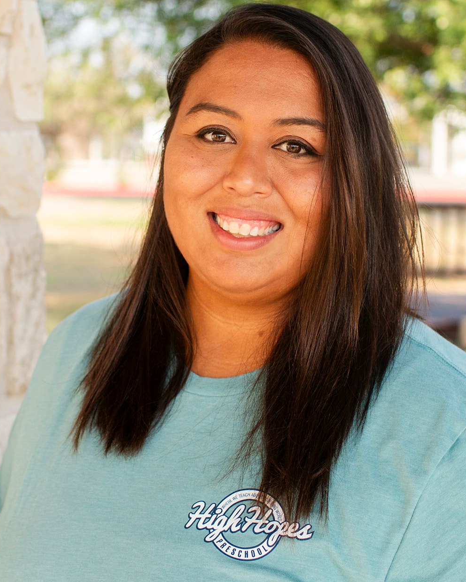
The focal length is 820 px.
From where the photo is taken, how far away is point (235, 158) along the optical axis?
4.54 feet

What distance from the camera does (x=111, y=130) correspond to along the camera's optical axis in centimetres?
1074

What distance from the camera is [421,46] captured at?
27.6ft

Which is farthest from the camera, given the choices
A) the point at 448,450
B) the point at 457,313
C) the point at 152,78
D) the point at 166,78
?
the point at 152,78

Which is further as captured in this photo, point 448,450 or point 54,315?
point 54,315

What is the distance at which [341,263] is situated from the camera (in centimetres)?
136

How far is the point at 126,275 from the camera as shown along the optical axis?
1922 millimetres

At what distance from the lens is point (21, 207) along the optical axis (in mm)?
1906

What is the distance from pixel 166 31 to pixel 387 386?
8046 millimetres

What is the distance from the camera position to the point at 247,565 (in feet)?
3.85

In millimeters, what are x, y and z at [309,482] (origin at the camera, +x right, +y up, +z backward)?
(110, -276, -1192)

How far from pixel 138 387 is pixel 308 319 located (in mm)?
353

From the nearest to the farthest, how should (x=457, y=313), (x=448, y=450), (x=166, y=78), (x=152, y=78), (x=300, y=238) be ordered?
(x=448, y=450) → (x=300, y=238) → (x=166, y=78) → (x=457, y=313) → (x=152, y=78)

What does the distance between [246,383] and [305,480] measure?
0.79ft

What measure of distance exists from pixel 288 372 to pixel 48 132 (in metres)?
43.2

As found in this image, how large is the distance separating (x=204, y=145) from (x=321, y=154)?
22 centimetres

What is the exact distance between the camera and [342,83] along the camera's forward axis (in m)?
1.35

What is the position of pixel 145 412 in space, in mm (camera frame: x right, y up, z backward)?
(-152, -210, -1431)

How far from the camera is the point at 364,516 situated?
45.2 inches

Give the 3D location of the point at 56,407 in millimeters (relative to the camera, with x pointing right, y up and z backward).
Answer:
(-333, -219, -1560)

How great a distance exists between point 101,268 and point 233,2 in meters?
5.15

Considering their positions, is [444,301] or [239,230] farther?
[444,301]
